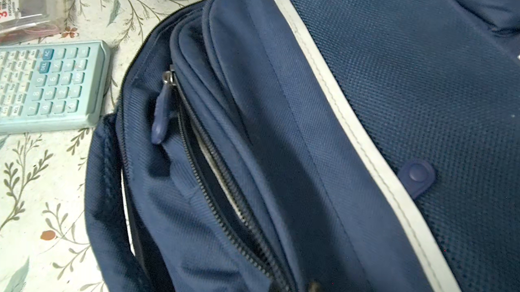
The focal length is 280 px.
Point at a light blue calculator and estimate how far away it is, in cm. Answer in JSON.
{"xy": [7, 90], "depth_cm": 23.5}
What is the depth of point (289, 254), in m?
0.09
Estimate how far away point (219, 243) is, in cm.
11.7
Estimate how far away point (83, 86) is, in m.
0.24
